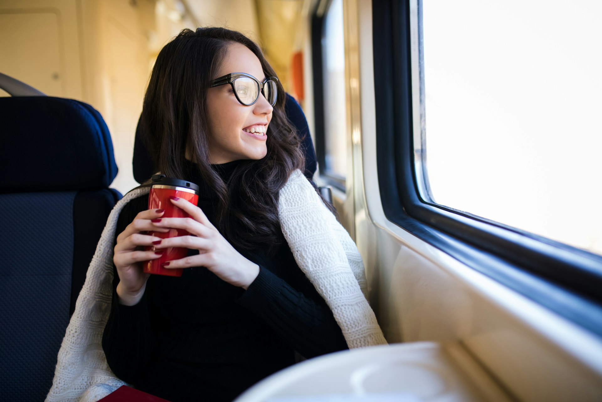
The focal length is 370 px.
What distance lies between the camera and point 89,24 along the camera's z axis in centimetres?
309

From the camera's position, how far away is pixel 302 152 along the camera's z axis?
45.8 inches

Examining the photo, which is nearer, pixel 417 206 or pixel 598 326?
pixel 598 326

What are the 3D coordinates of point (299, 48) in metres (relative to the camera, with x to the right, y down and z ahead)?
(-0.01, -1.41, 3.45)

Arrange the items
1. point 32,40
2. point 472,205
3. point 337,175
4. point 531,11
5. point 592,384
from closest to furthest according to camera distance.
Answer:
point 592,384
point 531,11
point 472,205
point 337,175
point 32,40

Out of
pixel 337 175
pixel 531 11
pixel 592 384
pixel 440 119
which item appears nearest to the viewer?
pixel 592 384

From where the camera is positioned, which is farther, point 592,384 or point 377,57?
point 377,57

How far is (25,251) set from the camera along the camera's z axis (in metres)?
1.13

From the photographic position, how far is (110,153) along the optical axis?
1163 mm

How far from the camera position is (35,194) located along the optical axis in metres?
1.16

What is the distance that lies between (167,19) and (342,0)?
393 cm

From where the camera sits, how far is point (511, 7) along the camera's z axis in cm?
68

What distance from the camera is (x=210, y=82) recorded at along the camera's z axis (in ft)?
3.11

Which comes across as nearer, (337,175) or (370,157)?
(370,157)

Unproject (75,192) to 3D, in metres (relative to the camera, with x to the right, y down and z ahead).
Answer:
(-0.70, -0.03, 1.15)

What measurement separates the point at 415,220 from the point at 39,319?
43.9 inches

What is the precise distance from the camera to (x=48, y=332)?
108 centimetres

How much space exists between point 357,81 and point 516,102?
547mm

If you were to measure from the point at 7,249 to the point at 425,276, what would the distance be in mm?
1215

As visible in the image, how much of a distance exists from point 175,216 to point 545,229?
598 millimetres

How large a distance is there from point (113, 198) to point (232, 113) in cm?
51

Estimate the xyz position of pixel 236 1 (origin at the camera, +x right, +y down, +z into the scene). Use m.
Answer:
(-0.74, -2.29, 4.27)

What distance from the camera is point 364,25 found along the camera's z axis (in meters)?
1.11
